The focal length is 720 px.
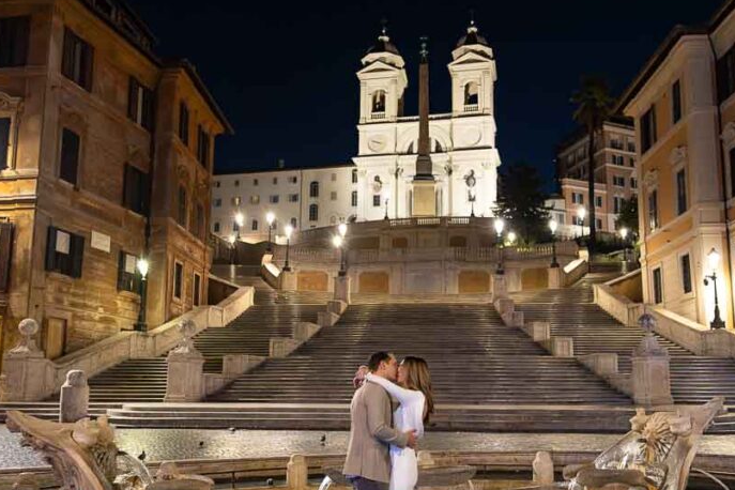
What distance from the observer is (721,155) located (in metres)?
30.7

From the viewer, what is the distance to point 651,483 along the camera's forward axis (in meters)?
7.09

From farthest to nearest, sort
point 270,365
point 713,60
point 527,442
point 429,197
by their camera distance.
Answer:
point 429,197 → point 713,60 → point 270,365 → point 527,442

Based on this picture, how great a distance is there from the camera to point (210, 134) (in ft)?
136

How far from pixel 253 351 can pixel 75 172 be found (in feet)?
33.3

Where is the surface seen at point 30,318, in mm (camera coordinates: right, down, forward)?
(-11535, 2541, 24963)

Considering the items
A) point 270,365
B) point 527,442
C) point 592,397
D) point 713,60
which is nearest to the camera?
point 527,442

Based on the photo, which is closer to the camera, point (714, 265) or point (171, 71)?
point (714, 265)

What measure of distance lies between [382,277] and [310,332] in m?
19.8

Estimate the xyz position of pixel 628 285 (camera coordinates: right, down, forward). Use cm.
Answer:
(1466, 226, 3955)

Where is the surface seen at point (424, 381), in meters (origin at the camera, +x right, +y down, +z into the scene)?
(0.40, 0.96, 4.95)

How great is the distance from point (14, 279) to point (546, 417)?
1917cm

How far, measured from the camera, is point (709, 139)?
30.9 m

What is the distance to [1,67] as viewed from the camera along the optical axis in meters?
28.4

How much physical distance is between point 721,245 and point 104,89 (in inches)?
1062

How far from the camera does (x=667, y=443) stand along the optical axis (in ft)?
23.8

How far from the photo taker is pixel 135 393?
22.6 m

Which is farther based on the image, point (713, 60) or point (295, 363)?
point (713, 60)

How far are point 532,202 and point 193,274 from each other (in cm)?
4325

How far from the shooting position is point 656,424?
7.35 metres

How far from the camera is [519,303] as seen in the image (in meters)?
37.1

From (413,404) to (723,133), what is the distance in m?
30.2
